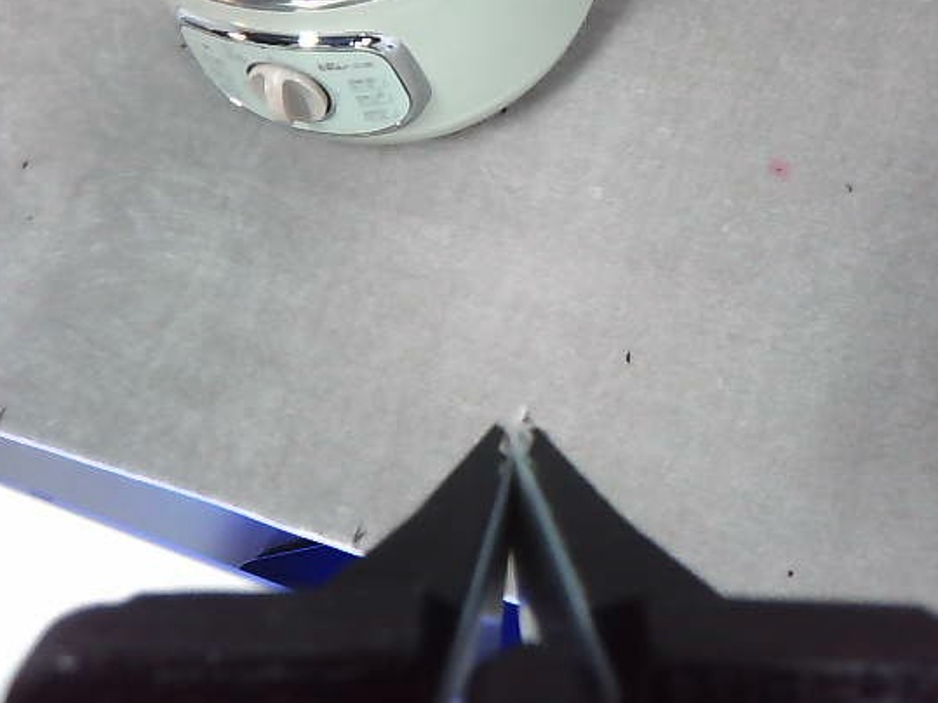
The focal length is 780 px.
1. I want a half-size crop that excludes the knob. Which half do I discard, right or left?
left
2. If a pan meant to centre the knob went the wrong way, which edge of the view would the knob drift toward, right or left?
left
